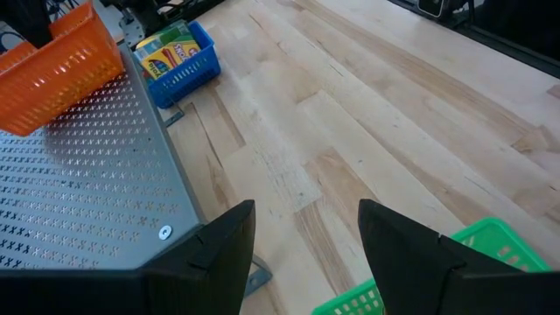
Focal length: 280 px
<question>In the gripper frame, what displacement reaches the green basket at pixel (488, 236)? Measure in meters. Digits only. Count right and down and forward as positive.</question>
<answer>[0.138, 0.065, 0.075]</answer>
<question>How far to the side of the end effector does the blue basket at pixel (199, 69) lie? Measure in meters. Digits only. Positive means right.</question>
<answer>-0.150</answer>
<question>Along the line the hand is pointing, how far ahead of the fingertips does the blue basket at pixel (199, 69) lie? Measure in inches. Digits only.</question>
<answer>15.6</answer>
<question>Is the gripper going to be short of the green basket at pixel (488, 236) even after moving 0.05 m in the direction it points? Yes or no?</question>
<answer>Yes.</answer>
